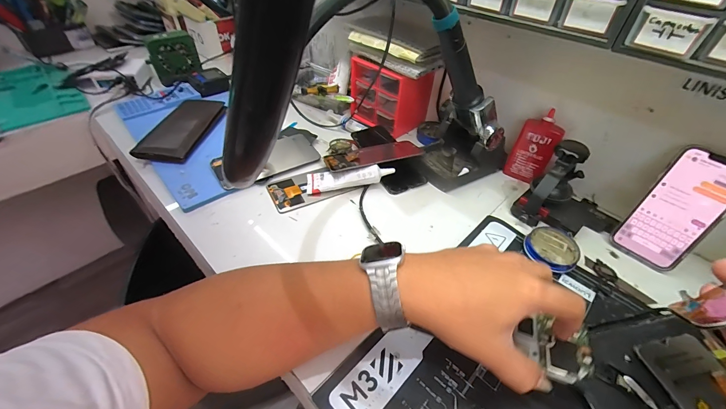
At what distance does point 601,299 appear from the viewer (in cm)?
37.7

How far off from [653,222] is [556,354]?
262mm

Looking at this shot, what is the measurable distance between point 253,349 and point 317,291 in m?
0.078

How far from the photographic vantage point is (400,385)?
0.985ft

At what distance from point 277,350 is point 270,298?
0.049 meters

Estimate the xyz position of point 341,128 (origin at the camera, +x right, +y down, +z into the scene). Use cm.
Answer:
(-4.3, -15.1, 62.7)

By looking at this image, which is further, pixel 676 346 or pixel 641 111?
pixel 641 111

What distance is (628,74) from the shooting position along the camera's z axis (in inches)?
15.81

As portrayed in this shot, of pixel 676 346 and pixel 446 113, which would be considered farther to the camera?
pixel 446 113

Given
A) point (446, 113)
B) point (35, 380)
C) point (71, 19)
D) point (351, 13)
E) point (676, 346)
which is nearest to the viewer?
point (35, 380)

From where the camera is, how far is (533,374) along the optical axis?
261 millimetres

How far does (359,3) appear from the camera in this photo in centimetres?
61.5

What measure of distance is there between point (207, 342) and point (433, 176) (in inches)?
15.10

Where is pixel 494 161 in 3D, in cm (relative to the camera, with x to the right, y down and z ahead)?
(21.6, -7.0, 51.8)

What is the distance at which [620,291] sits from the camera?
38.4 cm

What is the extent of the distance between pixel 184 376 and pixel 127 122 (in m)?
0.568

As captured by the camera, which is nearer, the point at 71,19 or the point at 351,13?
the point at 351,13

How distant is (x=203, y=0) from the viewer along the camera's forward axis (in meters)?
0.747

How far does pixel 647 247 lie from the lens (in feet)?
1.360

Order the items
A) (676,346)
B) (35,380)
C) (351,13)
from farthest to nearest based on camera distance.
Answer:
(351,13)
(676,346)
(35,380)

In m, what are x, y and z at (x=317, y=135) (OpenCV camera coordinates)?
(-0.089, -0.133, 0.607)

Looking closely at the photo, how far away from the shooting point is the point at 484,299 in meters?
0.254

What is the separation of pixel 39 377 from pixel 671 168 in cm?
64.3
